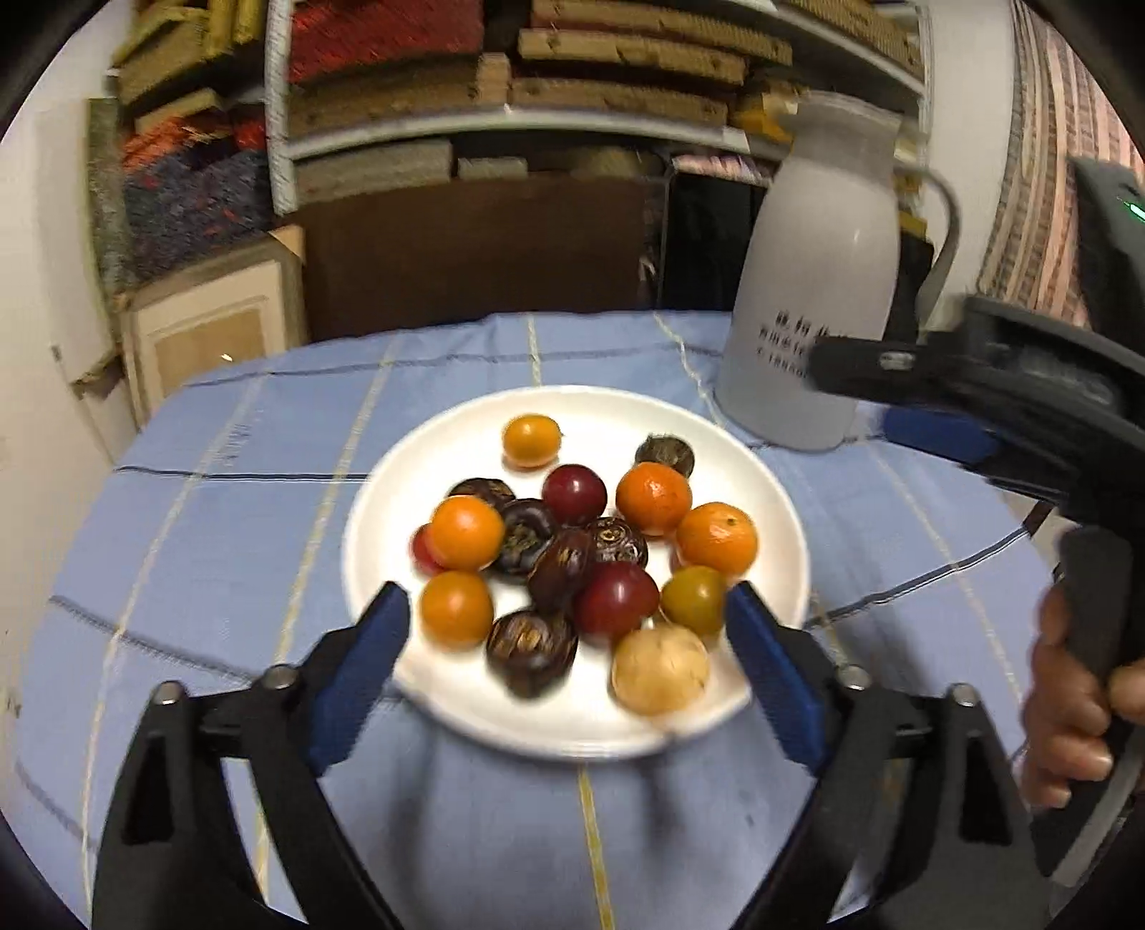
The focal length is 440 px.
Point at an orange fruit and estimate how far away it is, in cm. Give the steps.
Pixel: (653, 495)
Endpoints: (631, 524), (674, 470)
Size in the image = sqrt((674 - 631)**2 + (524 - 470)**2) = 69 px
True size ~ 3.9 cm
Distance = focal length * true size / size in the image = 440 * 3.9 / 69 = 24.9 cm
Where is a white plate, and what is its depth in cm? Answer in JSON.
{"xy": [574, 721], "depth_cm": 16.9}
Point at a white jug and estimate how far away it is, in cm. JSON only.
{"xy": [821, 269], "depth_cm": 25.4}
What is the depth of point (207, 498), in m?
0.267
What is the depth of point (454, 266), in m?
0.913
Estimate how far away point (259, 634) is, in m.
0.194
